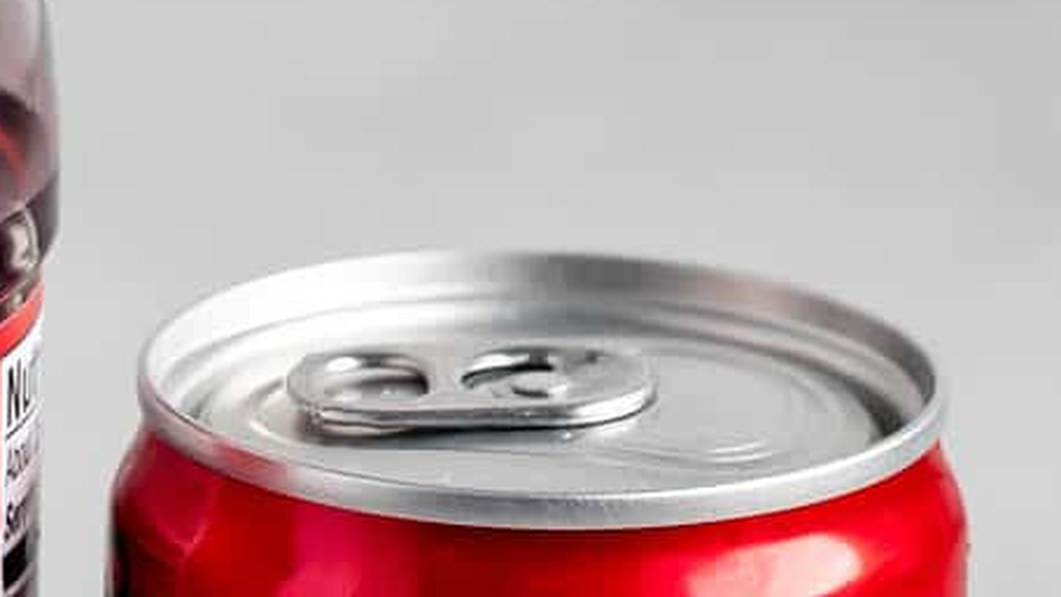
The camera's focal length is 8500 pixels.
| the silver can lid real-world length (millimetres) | 55 |
